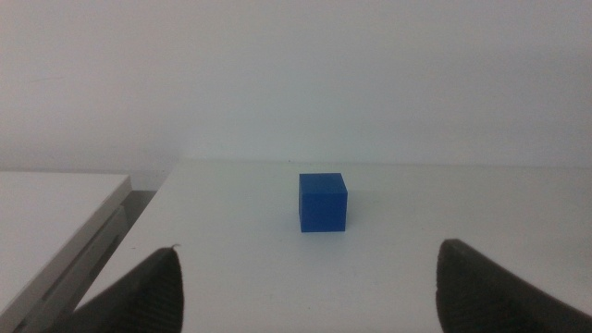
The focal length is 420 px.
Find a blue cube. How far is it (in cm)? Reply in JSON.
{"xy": [323, 201], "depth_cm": 44.3}
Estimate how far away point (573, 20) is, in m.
0.54
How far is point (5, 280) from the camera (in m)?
0.39
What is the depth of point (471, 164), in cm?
63.4
